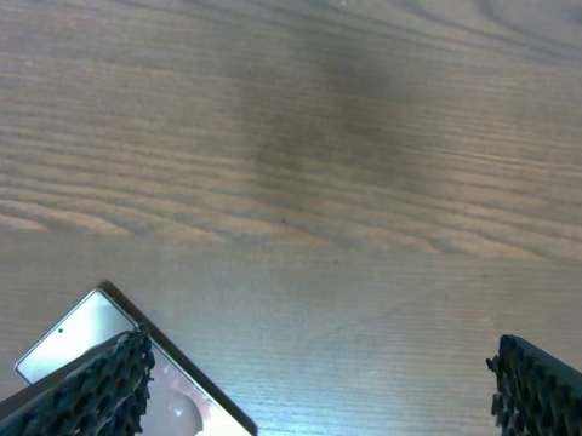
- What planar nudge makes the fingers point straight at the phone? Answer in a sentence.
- Adjust 9.9 cm left and 17.3 cm down.
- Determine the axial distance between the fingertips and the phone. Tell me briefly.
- About 11.8 cm.
